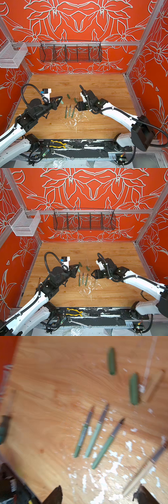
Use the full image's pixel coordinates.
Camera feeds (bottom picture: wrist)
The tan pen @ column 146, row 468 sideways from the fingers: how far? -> 82 millimetres to the right
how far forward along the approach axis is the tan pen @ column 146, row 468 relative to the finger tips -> 90 millimetres
